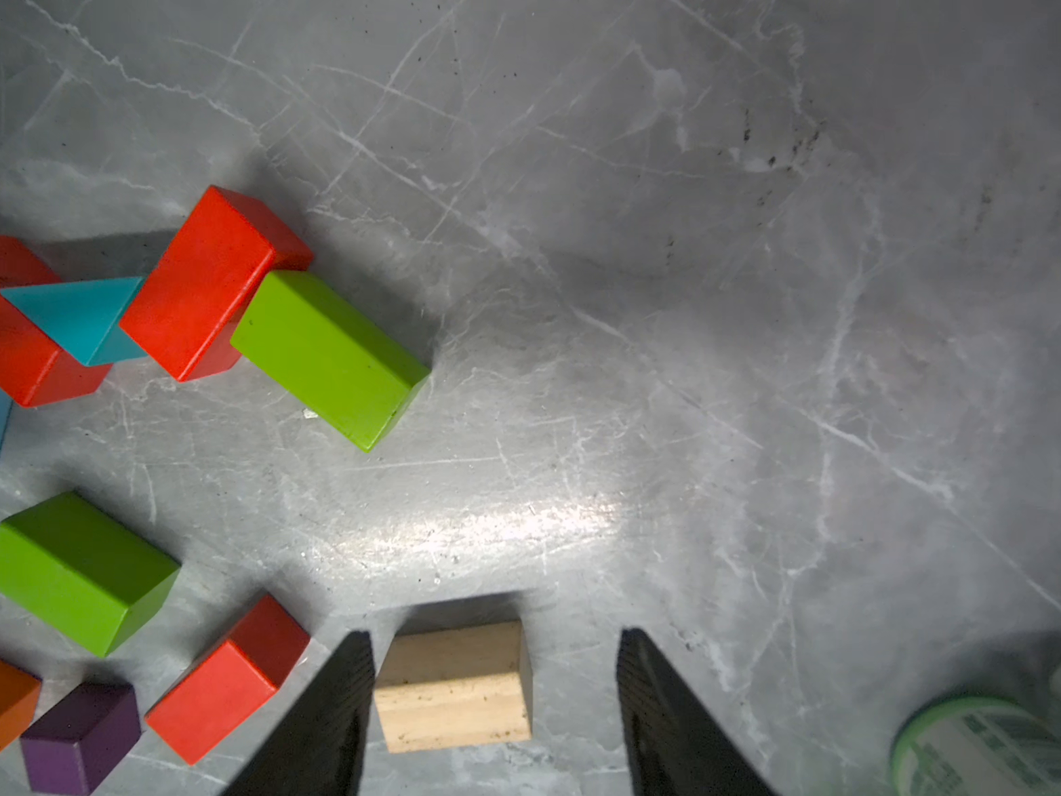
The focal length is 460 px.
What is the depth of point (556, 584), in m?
0.197
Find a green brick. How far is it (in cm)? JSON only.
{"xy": [84, 574], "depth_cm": 18.5}
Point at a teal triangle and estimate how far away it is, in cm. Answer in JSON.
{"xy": [75, 312], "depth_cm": 16.1}
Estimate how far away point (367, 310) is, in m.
0.182
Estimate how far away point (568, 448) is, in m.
0.185
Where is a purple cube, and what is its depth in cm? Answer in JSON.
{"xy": [79, 738], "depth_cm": 20.4}
